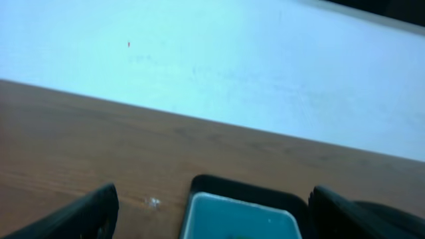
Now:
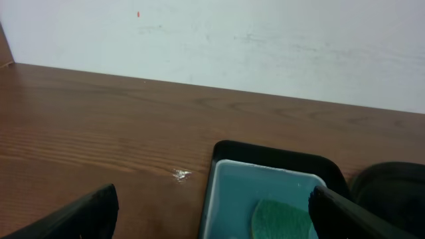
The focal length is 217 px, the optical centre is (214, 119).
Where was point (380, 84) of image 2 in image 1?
[349, 125]
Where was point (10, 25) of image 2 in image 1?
out of view
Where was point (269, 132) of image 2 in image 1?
[247, 166]
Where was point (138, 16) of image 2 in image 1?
[129, 45]
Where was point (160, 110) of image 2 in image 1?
[141, 138]
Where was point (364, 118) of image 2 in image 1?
[335, 156]
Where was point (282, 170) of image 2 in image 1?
[257, 206]
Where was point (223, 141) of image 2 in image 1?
[202, 175]
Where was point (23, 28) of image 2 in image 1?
[9, 46]
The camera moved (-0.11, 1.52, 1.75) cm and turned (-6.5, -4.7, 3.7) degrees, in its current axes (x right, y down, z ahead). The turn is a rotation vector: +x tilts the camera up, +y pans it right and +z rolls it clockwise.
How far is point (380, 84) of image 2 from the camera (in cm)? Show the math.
In image 1: (349, 125)
Lens distortion: small
Corrected for the turn = (349, 125) rotated by (6.5, 4.7, -3.7) degrees = (375, 90)
Shift in y = 90 - 84 = 6 px, too small to triangulate
Depth: about 59.5 cm
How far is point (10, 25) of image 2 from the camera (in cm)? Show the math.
In image 1: out of view, so can't triangulate
Depth: about 52.4 cm
